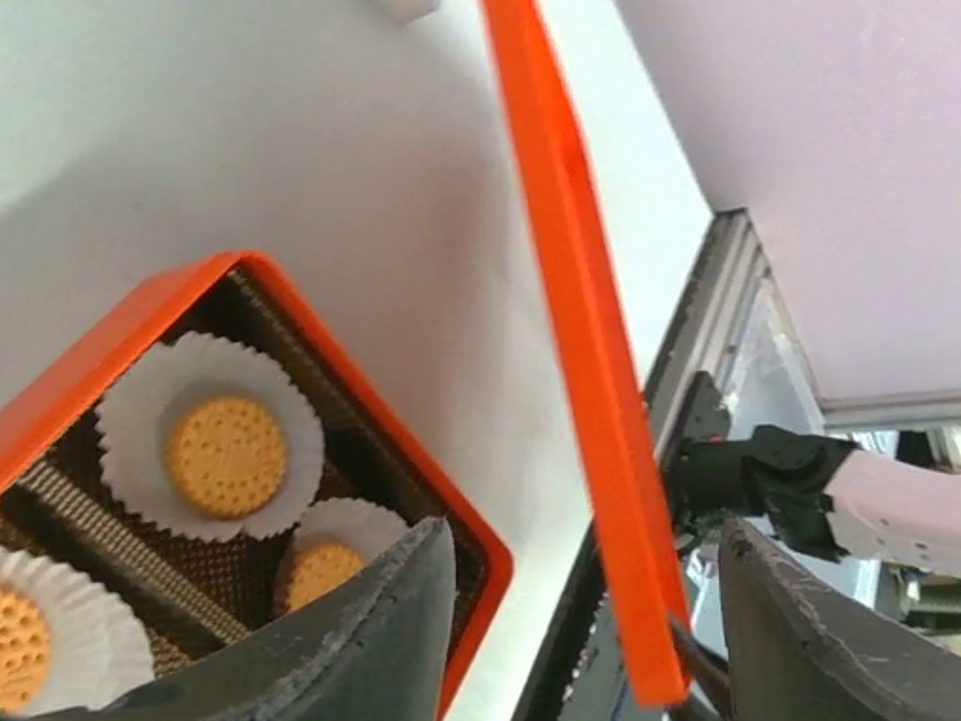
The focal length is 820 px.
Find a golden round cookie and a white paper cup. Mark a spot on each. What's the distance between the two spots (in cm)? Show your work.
Golden round cookie: at (229, 445), depth: about 32.5 cm
White paper cup: at (190, 369), depth: about 31.2 cm
Gap in the image plane: about 3.1 cm
Depth gap = 32.5 - 31.2 = 1.3 cm
Distance = sqrt(gap in the image plane^2 + depth gap^2) = sqrt(3.1^2 + 1.3^2) = 3.4 cm
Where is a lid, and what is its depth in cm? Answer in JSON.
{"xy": [557, 184], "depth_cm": 28.9}
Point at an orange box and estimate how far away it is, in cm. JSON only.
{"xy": [267, 318], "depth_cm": 31.6}
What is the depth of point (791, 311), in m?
0.910
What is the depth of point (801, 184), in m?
0.784
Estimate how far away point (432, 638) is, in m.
0.125
